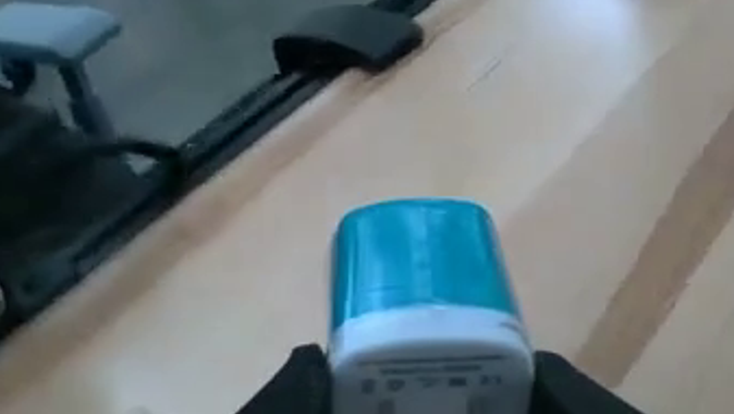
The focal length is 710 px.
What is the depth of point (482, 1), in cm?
26.8
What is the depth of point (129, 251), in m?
0.21
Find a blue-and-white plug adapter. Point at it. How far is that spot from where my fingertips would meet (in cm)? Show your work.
Where the fingertips would meet: at (431, 382), depth ≈ 10.9 cm
Blue-and-white plug adapter: at (427, 323), depth ≈ 9.4 cm
Ahead = object depth - fingertip depth = 9.4 - 10.9 = -1.5 cm
Right of the fingertips ≈ -0.2 cm
Down from the fingertips ≈ -1.0 cm
Straight-line distance = √(ahead² + right² + down²) = √((-1.5)² + (-0.2)² + (-1.0)²) = 1.8 cm
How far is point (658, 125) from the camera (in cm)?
18.5
